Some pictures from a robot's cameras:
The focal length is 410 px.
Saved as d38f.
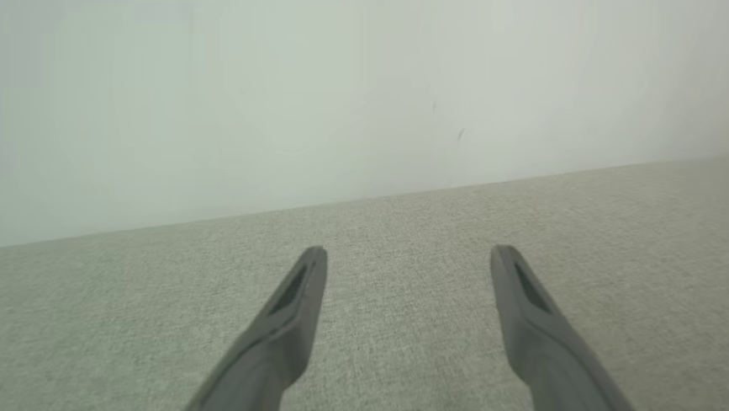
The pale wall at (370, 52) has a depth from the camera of 0.44 metres.
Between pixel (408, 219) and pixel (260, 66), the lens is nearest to pixel (408, 219).
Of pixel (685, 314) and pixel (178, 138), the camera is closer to pixel (685, 314).
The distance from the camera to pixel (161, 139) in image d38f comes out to 0.44 metres.
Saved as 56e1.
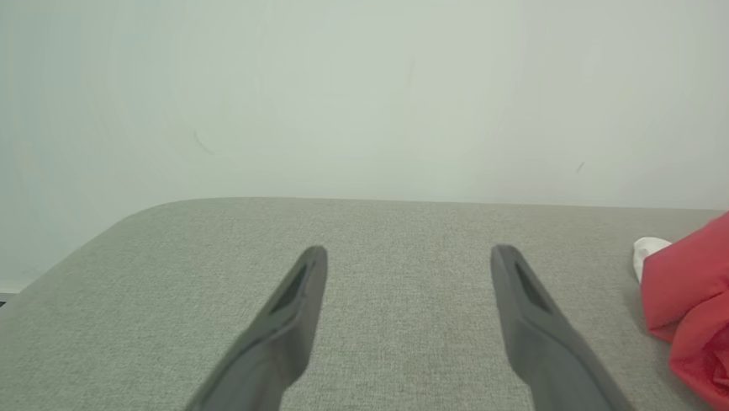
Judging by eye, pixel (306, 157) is 0.65 metres from the camera.
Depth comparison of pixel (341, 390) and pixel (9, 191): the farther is pixel (9, 191).
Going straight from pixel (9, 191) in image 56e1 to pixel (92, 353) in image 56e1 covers 0.63 metres.
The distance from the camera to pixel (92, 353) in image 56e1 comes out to 0.27 metres.
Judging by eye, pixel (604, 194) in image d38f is 0.29 metres from the camera.
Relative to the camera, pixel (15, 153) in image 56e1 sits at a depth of 0.70 metres.
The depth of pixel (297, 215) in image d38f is 0.30 metres.
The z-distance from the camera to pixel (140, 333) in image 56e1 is 0.28 metres.
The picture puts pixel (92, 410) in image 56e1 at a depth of 0.23 metres.
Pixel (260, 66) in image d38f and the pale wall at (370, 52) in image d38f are 0.11 metres apart.
